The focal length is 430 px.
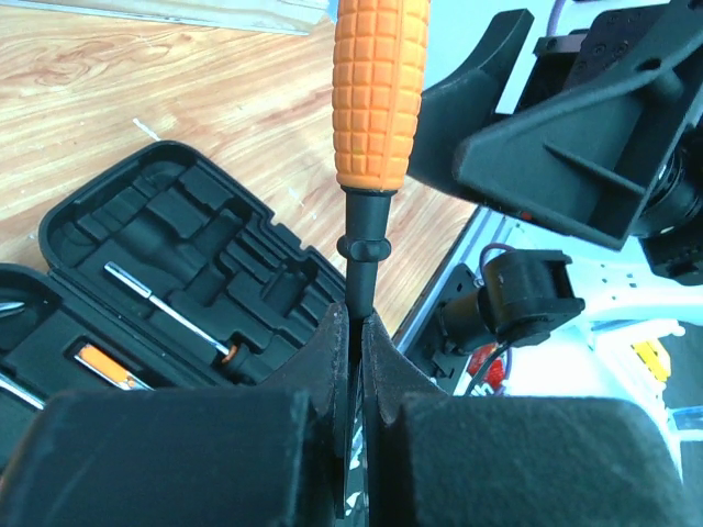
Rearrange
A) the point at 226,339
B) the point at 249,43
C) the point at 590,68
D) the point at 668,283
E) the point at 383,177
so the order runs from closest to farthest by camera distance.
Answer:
the point at 383,177 < the point at 590,68 < the point at 226,339 < the point at 668,283 < the point at 249,43

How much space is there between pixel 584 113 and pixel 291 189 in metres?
0.328

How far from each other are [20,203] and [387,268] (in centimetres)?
33.1

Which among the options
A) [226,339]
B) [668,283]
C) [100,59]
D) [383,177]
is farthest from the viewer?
[668,283]

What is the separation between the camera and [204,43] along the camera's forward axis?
0.446 m

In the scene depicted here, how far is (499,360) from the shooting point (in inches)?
20.64

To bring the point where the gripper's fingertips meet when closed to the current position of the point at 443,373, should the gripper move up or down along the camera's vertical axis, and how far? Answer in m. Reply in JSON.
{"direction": "down", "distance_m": 0.094}

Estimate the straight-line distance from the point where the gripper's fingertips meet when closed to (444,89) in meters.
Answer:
0.123

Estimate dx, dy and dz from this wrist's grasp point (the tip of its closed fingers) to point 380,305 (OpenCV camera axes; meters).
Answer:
(0.024, 0.022, 0.306)

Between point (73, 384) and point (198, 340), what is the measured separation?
77 millimetres

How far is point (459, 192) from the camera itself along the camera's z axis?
0.230 m

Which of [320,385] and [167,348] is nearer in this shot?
[320,385]

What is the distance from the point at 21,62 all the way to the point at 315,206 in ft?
0.868

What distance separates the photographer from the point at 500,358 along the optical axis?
0.527m

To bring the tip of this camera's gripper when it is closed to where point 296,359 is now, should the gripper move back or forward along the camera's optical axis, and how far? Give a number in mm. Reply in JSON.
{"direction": "back", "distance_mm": 52}

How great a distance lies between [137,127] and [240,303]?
177 millimetres

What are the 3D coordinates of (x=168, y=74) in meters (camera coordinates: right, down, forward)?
(-0.179, -0.182, 0.401)

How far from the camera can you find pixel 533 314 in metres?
0.383

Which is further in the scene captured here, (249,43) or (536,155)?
(249,43)

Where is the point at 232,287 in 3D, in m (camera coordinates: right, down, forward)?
(-0.096, 0.015, 0.328)

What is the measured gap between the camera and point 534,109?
5.66 inches

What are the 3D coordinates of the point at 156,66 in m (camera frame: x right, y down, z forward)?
(-0.188, -0.188, 0.396)

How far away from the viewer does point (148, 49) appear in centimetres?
39.8

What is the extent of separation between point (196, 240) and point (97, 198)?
0.073 metres

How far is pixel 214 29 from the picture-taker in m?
0.463

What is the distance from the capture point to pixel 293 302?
0.366 meters
